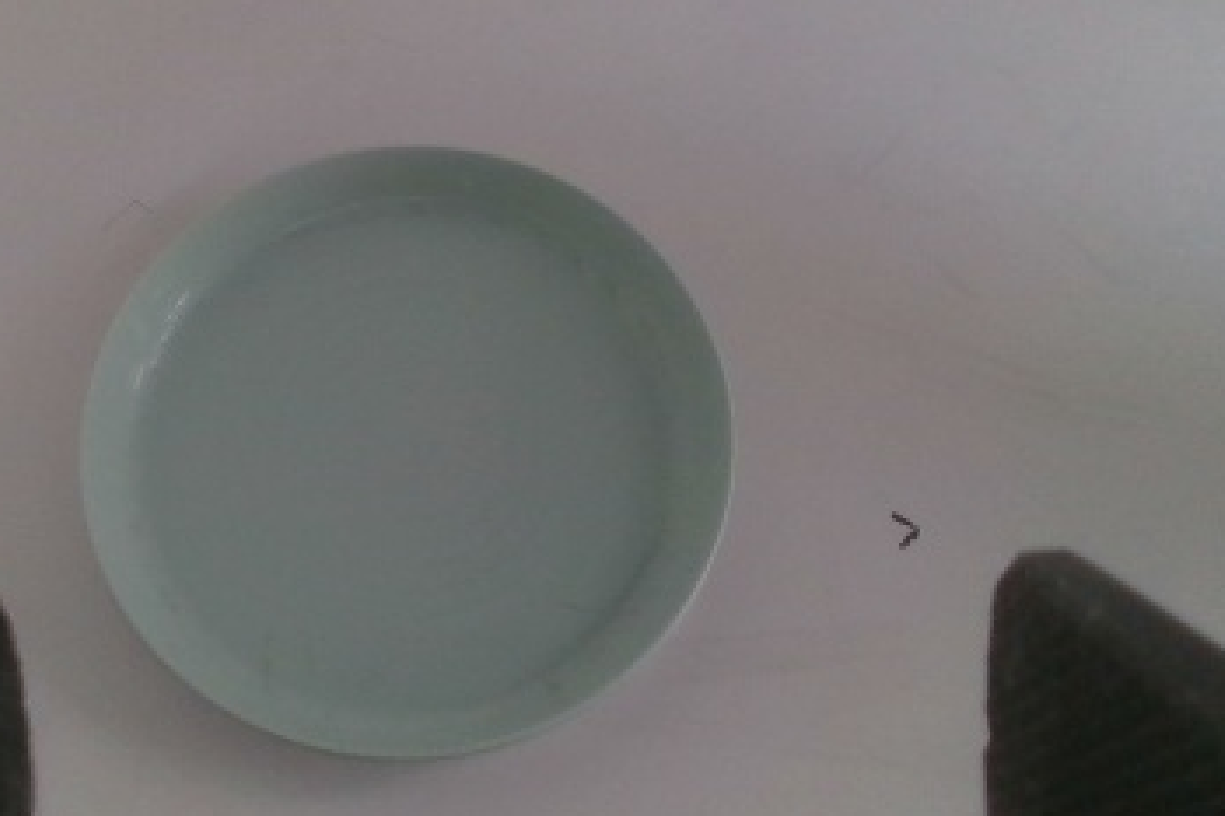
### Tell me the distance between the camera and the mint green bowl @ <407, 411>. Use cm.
Approximately 48.8 centimetres.

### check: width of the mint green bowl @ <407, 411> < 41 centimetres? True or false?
True.

